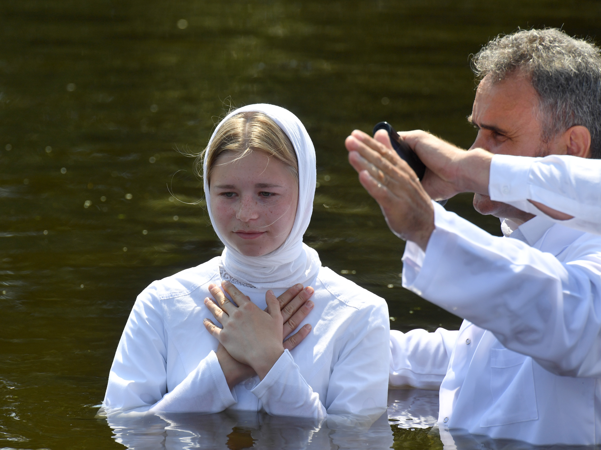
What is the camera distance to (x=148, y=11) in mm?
39682

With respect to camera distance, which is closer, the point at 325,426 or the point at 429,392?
the point at 325,426

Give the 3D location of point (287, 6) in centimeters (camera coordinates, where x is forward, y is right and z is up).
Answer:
(4200, -33, 542)

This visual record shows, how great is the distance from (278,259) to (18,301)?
4927 mm

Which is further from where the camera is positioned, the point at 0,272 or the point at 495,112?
the point at 0,272

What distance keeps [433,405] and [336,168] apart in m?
10.2

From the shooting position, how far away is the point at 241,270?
7625mm

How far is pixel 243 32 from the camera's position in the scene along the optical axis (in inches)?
1417

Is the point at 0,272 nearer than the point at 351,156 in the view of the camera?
No

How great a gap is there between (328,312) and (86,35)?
26.3 m

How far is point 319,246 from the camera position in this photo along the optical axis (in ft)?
47.2

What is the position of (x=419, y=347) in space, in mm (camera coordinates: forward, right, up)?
(8970, 630, -651)

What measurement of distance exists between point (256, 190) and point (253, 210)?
0.11 meters

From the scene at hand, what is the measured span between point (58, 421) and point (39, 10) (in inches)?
1185

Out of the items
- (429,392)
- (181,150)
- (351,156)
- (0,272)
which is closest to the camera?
(351,156)

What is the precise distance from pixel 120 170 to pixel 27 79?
325 inches

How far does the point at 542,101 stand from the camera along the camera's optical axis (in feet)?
22.8

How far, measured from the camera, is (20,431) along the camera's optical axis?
8.02 metres

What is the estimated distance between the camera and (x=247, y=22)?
3819 cm

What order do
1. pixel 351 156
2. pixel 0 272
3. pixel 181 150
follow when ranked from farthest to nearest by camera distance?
pixel 181 150
pixel 0 272
pixel 351 156

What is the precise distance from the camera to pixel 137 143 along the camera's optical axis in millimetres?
20450

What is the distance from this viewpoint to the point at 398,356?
355 inches

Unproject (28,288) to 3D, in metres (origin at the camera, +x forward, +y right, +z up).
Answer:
(12.54, -2.01, -0.47)
